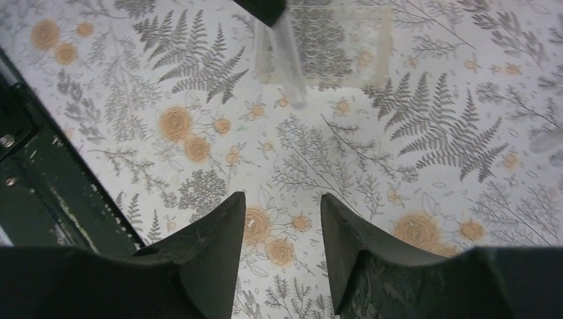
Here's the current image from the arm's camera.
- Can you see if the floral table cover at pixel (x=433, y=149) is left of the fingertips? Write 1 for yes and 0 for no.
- 0
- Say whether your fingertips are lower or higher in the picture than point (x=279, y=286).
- higher
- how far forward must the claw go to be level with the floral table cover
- 0.122 m
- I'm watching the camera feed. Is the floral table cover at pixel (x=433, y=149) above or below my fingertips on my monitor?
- above
